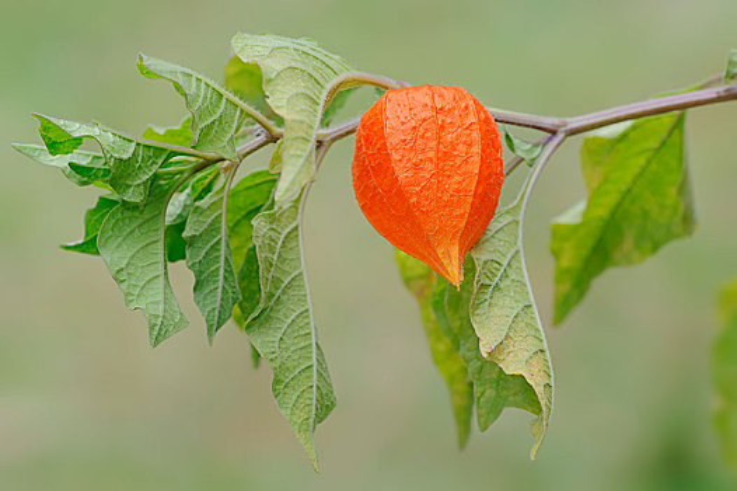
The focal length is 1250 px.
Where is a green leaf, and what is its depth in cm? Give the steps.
Location: (289, 324)
Edge pixels: (272, 209), (314, 465)
Apparent span = sqrt((314 - 272)^2 + (465 - 209)^2) = 259 px
Actual span: about 6.8 cm
Distance from the camera = focal length * actual span / apparent span = 1250 * 6.8 / 259 = 32.8 cm
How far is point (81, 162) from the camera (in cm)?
32.3
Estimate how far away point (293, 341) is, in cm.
32.8
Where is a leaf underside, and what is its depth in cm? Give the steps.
Location: (485, 321)
Edge pixels: (474, 246), (533, 456)
Apparent span = sqrt((533 - 474)^2 + (456 - 246)^2) = 218 px
Actual span: about 5.9 cm
Distance from the camera = focal length * actual span / apparent span = 1250 * 5.9 / 218 = 33.8 cm
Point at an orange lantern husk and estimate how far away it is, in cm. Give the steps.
Location: (429, 173)
Edge pixels: (416, 87), (449, 281)
Apparent span = sqrt((449 - 416)^2 + (281 - 87)^2) = 197 px
Actual span: about 4.9 cm
Distance from the camera = focal length * actual span / apparent span = 1250 * 4.9 / 197 = 31.1 cm
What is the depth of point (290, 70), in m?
0.303
